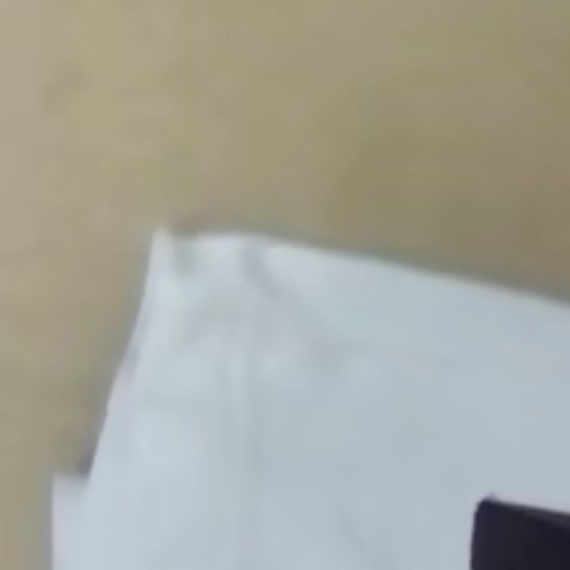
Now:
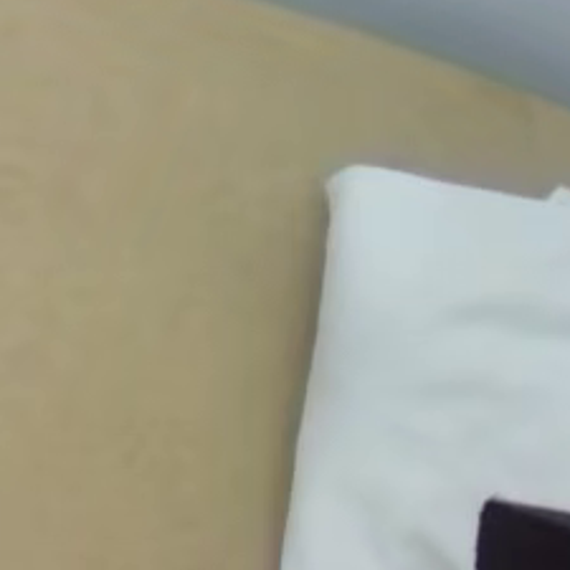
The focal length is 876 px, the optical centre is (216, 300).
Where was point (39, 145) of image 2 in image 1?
[114, 323]
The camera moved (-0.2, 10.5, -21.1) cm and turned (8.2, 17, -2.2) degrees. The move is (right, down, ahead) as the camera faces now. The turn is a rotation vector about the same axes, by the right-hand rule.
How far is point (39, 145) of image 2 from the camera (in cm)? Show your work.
Same point in image 1: (114, 323)
Lens distortion: small
Without the rotation = (114, 323) rotated by (-8.2, -17, 2.2) degrees = (-175, 448)
Shift in y = 448 - 145 = 303 px
Pixels from centre = 448 - 300 = 148 px
Depth = (focal length * move down - pixels from centre * move ahead) / shift = (876 * 10.5 - 148 * (-21.1)) / 303 = (9198 - (-3122.8)) / 303 = 12320.8 / 303 = 40.7 cm
